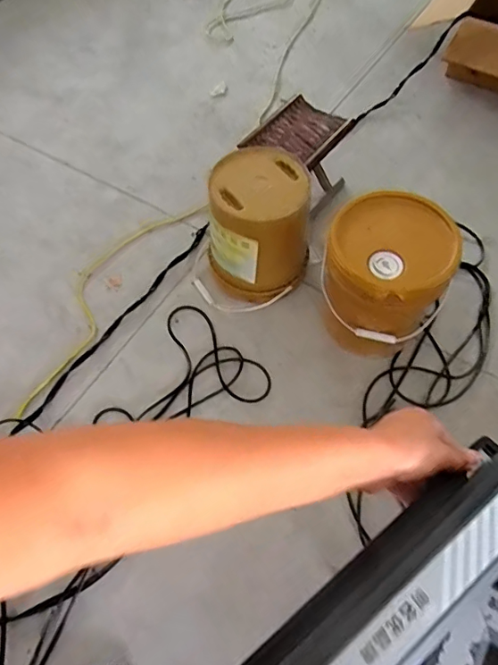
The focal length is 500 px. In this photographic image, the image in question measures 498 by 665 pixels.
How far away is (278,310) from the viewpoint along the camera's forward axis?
1.48 meters

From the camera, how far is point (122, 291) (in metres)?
1.55

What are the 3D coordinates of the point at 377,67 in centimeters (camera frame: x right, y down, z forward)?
(52.5, -108.4, 206.0)

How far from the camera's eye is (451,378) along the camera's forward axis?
1.40 meters

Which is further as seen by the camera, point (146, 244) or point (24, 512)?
point (146, 244)

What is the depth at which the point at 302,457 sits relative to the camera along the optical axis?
0.35 m

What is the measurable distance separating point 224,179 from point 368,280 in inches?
17.62

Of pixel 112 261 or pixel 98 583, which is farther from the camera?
pixel 112 261

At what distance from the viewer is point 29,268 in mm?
1683

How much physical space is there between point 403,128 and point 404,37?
37.3 centimetres

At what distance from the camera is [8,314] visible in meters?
1.67

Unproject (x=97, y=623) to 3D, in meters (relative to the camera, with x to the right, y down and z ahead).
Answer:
(-0.339, 0.651, 1.128)

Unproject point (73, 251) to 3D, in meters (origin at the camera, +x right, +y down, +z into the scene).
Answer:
(-0.590, -0.272, 1.691)

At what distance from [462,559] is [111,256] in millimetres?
1474

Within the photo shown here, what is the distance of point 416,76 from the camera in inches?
76.79

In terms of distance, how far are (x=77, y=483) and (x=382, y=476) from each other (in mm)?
240

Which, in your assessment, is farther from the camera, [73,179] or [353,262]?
[73,179]

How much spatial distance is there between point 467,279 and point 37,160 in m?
1.50

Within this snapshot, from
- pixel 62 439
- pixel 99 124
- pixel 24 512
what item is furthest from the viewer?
pixel 99 124

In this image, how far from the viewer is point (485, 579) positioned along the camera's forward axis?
1.146 ft

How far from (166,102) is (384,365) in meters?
1.28

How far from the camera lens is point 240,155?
1305 millimetres

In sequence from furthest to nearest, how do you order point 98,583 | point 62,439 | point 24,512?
1. point 98,583
2. point 62,439
3. point 24,512
